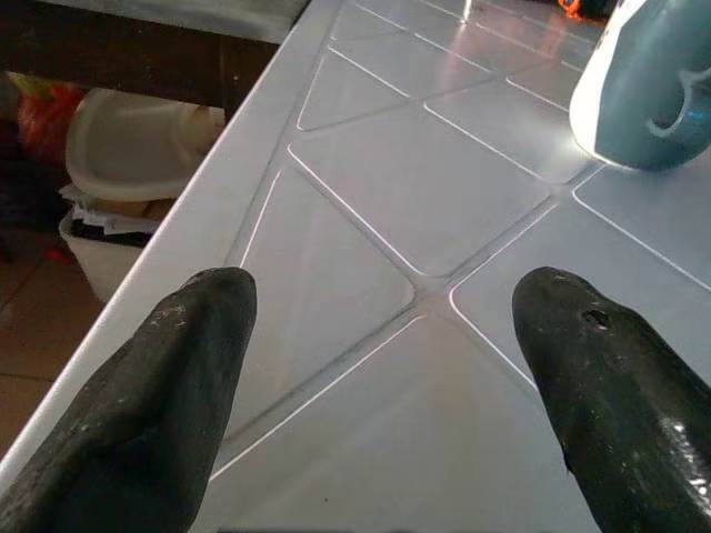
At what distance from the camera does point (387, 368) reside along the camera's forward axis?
0.402 feet

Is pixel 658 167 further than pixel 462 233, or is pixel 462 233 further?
pixel 658 167

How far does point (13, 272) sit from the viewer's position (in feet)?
3.248

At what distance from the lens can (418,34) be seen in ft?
1.255

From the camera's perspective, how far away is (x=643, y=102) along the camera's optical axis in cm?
21.1

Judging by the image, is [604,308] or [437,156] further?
[437,156]

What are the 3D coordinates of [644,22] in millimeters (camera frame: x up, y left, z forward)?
(111, -131, 204)

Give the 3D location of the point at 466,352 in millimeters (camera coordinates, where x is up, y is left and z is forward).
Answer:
(-25, -31, 131)

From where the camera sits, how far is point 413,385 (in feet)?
0.392

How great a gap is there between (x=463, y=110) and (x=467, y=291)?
161mm

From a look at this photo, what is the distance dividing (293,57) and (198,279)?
251mm

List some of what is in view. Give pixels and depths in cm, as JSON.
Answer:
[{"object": "blue-grey mug", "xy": [650, 93], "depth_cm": 20.7}]

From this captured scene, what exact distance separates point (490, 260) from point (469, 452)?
77 mm

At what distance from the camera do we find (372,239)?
6.44 inches

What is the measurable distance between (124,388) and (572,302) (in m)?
0.075

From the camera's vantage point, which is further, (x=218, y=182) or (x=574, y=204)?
(x=574, y=204)

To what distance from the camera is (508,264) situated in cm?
16.5

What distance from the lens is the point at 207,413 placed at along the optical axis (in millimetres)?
74
